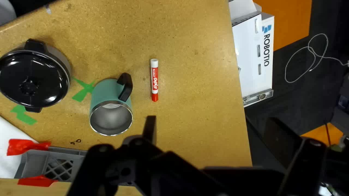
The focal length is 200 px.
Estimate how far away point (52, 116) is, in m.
0.51
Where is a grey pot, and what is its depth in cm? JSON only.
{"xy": [64, 61], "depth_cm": 42.4}
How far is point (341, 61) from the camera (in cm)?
173.0
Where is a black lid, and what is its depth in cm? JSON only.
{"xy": [35, 73], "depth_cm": 37.0}
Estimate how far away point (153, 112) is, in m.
0.59
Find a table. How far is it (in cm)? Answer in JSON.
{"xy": [196, 68], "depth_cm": 54.2}
